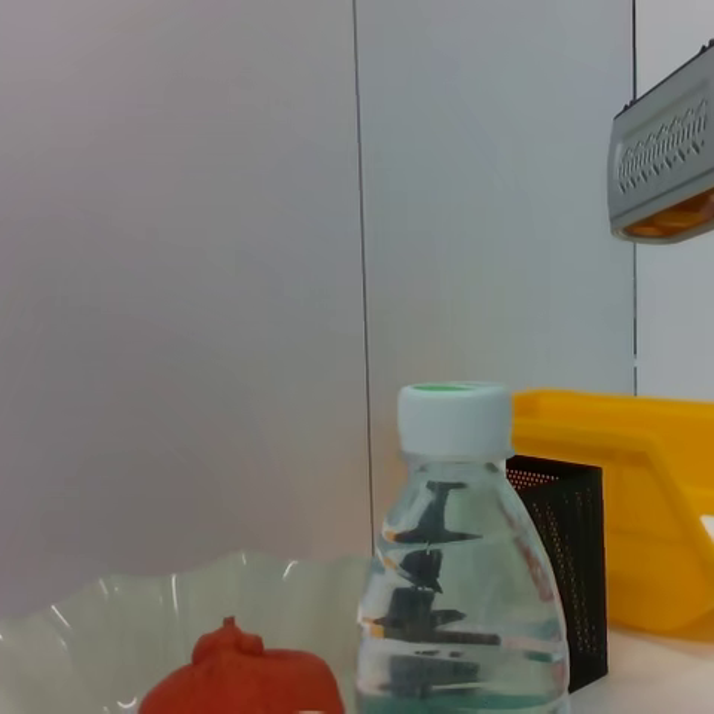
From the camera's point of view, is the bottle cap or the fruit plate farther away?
fruit plate
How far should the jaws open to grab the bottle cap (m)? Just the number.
0.021
